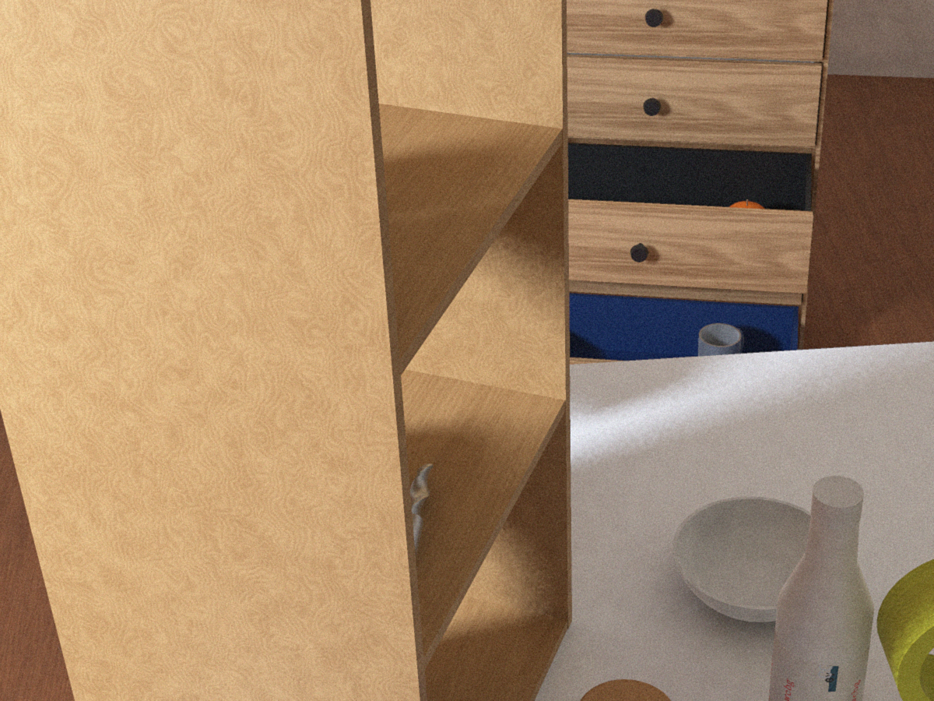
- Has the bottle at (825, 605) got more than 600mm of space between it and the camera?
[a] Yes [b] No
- [a] Yes
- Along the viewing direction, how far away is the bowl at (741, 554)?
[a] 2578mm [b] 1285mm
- [b] 1285mm
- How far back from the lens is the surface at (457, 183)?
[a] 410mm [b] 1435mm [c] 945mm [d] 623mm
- [c] 945mm
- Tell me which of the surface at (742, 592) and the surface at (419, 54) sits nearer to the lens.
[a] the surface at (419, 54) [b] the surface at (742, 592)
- [a] the surface at (419, 54)
